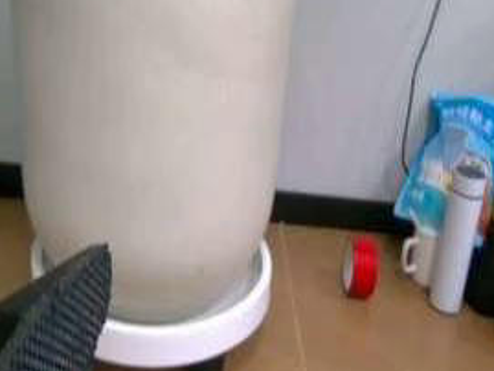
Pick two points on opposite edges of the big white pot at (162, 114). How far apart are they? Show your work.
Physical span ≈ 34.7 cm
Edges: (24, 99), (280, 127)
Apparent span = sqrt((280 - 24)^2 + (127 - 99)^2) = 258 px
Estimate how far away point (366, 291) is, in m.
1.177
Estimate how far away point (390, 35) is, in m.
1.289
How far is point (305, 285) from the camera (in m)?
1.209
